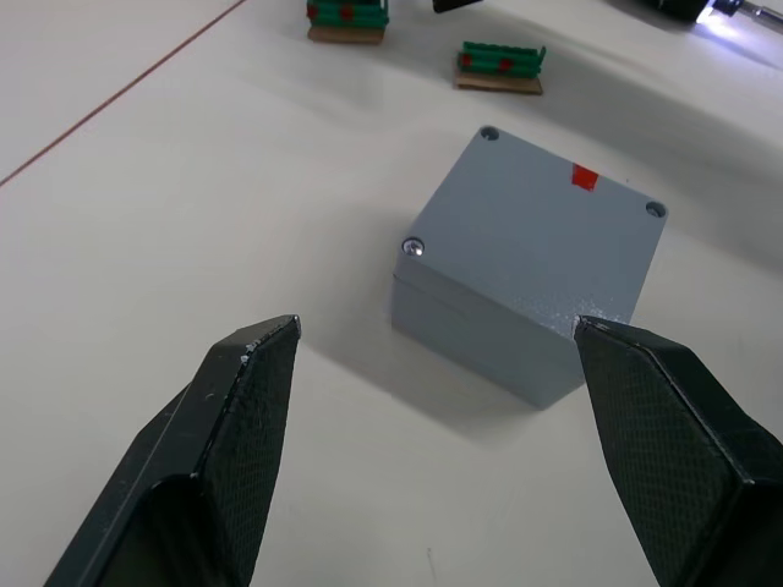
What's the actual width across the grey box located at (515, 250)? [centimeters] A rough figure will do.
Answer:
About 7cm.
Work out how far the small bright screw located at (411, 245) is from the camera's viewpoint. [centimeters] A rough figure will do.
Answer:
The small bright screw located at (411, 245) sits about 16cm away.
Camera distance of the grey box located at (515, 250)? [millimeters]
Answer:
Roughly 161mm from the viewpoint.
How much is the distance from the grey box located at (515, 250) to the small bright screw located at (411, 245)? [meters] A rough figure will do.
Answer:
Just about 0.03m.
